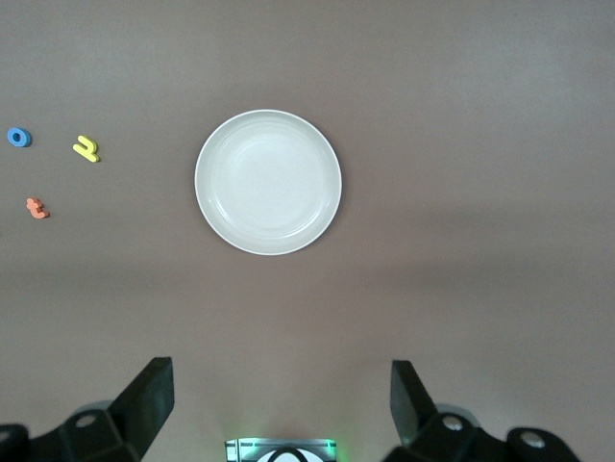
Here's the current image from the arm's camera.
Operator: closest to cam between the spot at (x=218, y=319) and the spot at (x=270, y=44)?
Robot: The spot at (x=270, y=44).
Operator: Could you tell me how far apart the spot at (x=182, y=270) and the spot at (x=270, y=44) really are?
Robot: Around 344 mm.
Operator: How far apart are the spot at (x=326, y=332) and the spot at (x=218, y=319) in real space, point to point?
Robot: Around 172 mm.
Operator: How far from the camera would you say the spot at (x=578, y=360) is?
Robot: Around 611 mm.
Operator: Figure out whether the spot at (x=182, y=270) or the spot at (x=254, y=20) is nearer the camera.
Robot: The spot at (x=254, y=20).
